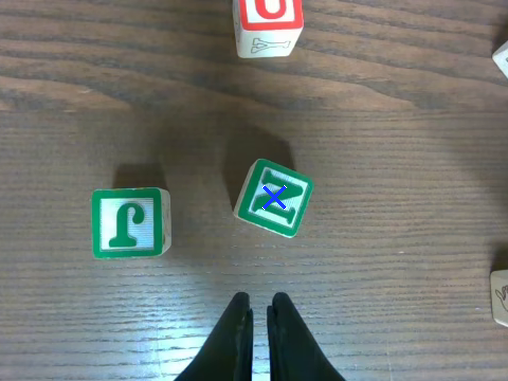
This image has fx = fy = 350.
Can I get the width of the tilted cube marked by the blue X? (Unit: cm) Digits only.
3.1

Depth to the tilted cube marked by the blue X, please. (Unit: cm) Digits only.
15.7

